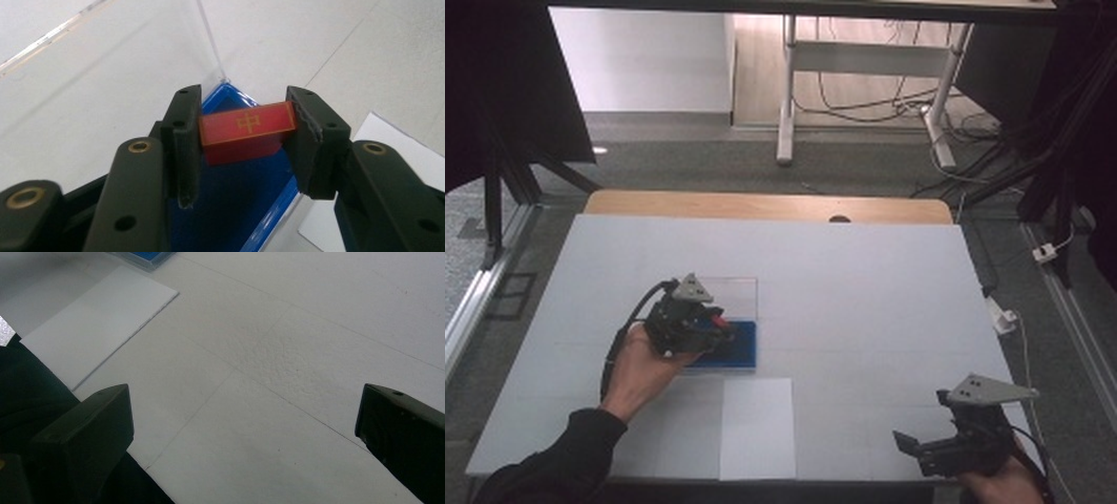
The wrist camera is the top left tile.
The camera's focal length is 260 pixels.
Prompt: What's the distance to the blue tray at pixel (259, 227) from the camera position?
Response: Around 14.4 cm.

Prompt: Need depth of the surface at (70, 167) from the camera.
Response: Around 17.1 cm.

Prompt: What's the distance between the blue tray at pixel (259, 227) and the surface at (10, 38)?
Response: Around 24.6 cm.

Prompt: Where along the depth axis is the surface at (95, 118), counting from the camera?
Response: Around 18.7 cm.

